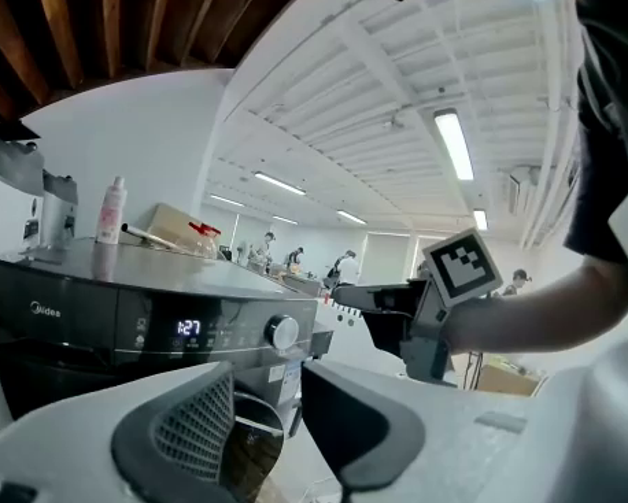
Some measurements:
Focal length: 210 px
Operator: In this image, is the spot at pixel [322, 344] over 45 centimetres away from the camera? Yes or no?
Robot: yes
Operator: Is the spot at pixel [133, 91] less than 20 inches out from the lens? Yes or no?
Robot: no
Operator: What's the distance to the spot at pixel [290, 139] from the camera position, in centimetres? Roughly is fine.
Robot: 284 centimetres
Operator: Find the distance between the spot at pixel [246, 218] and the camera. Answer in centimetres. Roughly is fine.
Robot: 624 centimetres
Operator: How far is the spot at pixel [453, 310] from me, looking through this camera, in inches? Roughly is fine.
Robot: 8 inches
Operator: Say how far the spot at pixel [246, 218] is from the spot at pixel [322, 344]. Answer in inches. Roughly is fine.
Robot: 228 inches
